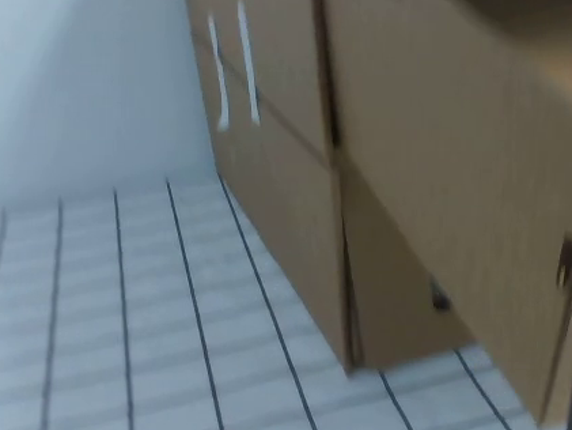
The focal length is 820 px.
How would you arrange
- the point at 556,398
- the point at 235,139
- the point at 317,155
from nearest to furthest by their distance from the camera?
the point at 556,398 → the point at 317,155 → the point at 235,139

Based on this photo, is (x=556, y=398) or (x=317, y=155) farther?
(x=317, y=155)

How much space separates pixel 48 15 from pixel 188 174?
0.579ft

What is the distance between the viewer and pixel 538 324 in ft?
0.881

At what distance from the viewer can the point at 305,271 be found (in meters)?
0.505

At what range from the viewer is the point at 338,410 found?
17.41 inches

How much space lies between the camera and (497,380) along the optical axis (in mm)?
449

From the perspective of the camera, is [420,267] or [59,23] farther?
[59,23]

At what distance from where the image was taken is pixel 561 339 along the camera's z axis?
0.844 ft

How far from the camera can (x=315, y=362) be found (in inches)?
18.92

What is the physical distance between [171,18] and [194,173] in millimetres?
140

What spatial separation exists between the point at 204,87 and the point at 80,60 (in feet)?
0.319

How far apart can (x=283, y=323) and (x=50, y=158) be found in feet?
0.928

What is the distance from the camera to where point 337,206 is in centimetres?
42.4

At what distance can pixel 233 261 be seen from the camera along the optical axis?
0.594 meters

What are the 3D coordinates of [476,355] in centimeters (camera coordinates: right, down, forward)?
(10.9, 8.1, 47.0)

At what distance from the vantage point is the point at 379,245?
0.440 m

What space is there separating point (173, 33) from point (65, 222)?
176 mm

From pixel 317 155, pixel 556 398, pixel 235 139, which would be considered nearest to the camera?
pixel 556 398

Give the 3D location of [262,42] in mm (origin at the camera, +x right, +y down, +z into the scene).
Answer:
(-13, -95, 457)

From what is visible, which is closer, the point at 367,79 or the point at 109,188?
the point at 367,79

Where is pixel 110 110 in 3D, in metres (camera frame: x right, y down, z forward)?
(-0.143, -0.085, 0.683)

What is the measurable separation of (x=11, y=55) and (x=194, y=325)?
0.878 feet
